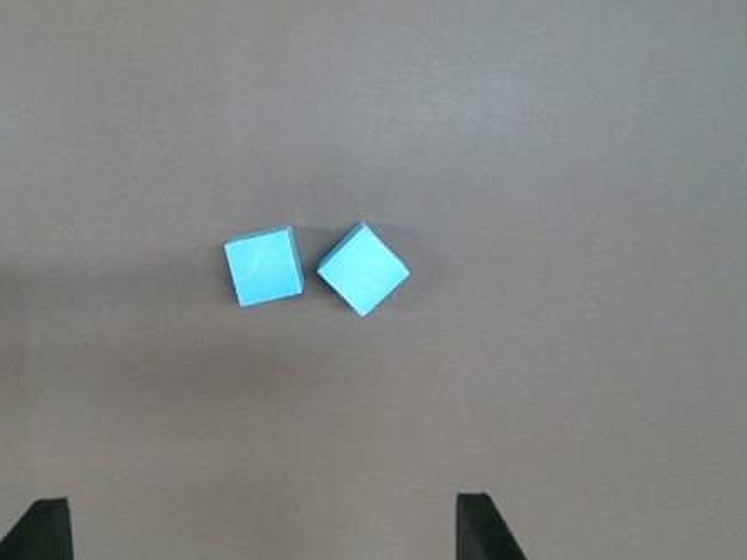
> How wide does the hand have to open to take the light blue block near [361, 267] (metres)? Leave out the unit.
0.065
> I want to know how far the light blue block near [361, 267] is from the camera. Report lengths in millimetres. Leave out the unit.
601
